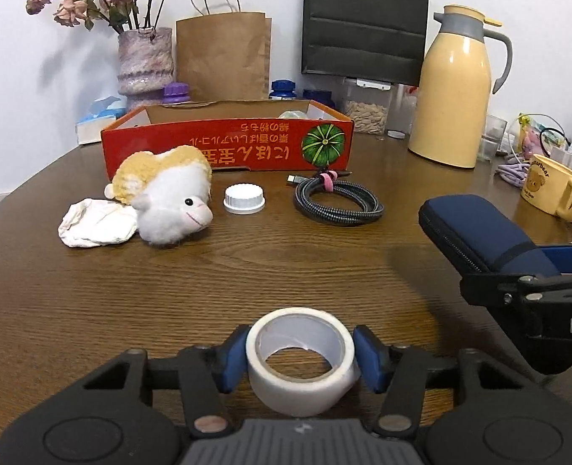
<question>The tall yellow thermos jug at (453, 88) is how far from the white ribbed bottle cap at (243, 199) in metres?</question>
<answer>~0.423 metres</answer>
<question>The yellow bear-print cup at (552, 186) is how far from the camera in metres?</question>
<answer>Roughly 0.355 metres.</answer>
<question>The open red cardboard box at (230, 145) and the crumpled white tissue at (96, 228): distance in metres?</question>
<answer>Straight line: 0.193 metres.</answer>
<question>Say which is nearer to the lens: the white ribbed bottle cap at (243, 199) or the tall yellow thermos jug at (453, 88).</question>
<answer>The nearer one is the white ribbed bottle cap.</answer>
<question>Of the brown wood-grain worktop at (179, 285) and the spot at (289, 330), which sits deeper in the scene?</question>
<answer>The brown wood-grain worktop at (179, 285) is further away.</answer>
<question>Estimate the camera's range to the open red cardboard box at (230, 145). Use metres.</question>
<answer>I'd estimate 0.376 metres.</answer>
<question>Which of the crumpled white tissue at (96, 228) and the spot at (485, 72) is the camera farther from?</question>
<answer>The spot at (485, 72).</answer>
